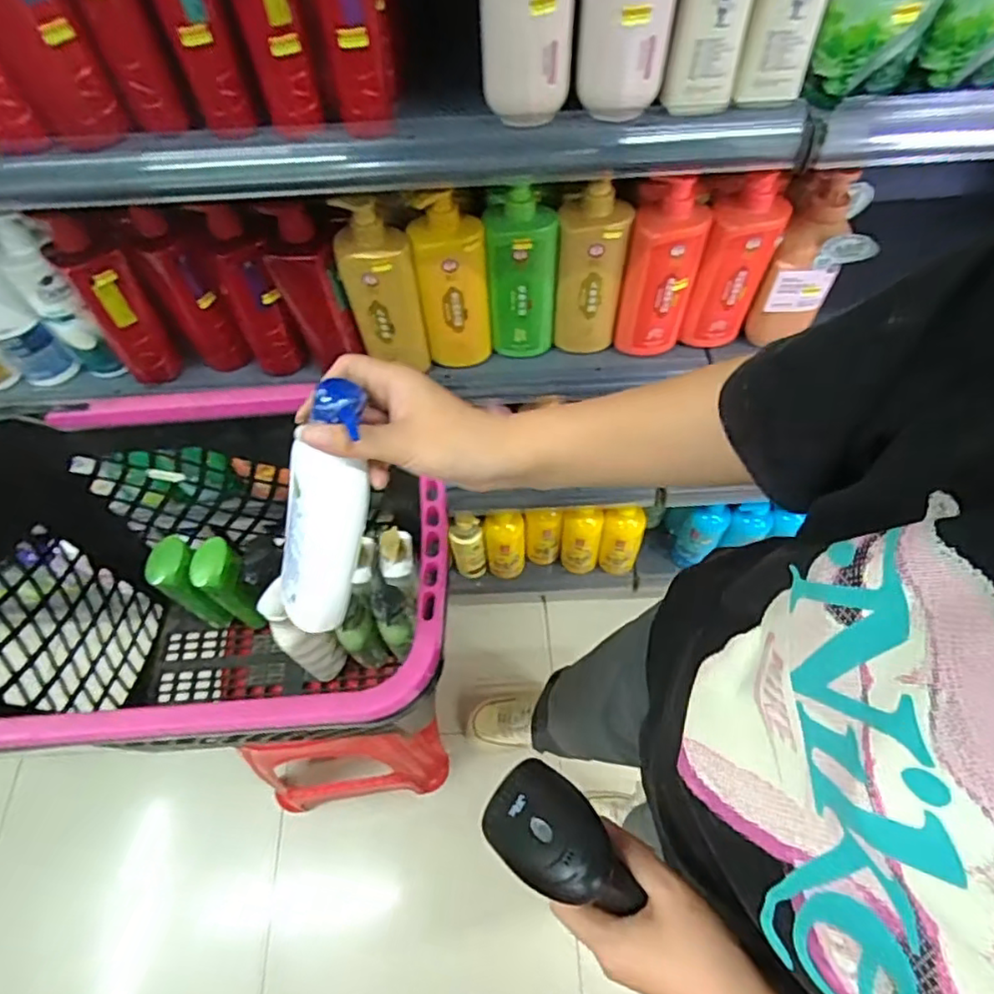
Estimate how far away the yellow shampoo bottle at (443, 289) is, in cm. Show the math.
Edge pixels: (438, 190), (471, 367)
Real size ≈ 22.1 cm
Size in pixels = √((471 - 438)² + (367 - 190)²) = 180 px
Focal length ≈ 610 px
Distance = focal length × real size / size in pixels = 610 × 22.1 / 180 = 74.9 cm
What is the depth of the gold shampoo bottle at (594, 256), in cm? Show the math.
Edge pixels: (598, 180), (590, 353)
Real size ≈ 21.9 cm
Size in pixels = √((598 - 590)² + (353 - 180)²) = 173 px
Distance = focal length × real size / size in pixels = 610 × 21.9 / 173 = 77.2 cm
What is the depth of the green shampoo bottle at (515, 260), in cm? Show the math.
Edge pixels: (520, 183), (520, 359)
Real size ≈ 22.1 cm
Size in pixels = 359 - 183 = 176 px
Distance = focal length × real size / size in pixels = 610 × 22.1 / 176 = 76.6 cm
